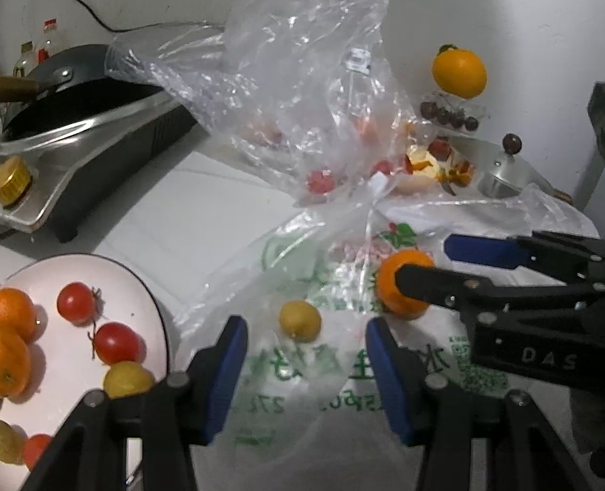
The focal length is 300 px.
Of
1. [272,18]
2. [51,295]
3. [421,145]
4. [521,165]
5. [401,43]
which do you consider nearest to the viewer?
[51,295]

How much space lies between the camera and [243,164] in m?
0.354

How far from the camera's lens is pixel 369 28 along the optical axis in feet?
0.831

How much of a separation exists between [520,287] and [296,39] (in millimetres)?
266

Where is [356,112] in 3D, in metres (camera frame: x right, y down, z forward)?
(0.055, -0.137, 0.279)

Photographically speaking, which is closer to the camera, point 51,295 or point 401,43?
point 51,295

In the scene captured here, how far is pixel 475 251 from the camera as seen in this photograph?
16.6cm

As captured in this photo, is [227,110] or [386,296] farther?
[227,110]

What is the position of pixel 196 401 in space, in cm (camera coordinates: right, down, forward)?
(-2.9, 4.3, 7.0)

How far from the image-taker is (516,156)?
31.1 cm

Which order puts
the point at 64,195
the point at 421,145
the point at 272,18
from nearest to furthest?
the point at 64,195
the point at 272,18
the point at 421,145

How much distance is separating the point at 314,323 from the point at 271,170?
200 mm

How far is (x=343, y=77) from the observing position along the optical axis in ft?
0.890

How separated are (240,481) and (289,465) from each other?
1.04 inches

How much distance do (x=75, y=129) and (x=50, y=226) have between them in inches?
4.14

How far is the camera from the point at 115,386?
11.0 centimetres

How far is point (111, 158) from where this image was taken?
9.27 inches

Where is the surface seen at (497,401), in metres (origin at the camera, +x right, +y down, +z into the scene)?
(0.059, 0.047, 0.066)

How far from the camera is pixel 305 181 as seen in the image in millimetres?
299

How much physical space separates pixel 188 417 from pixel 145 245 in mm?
199

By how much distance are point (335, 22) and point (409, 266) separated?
0.249 m

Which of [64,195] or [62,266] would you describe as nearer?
[62,266]

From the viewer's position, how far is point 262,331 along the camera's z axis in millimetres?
169
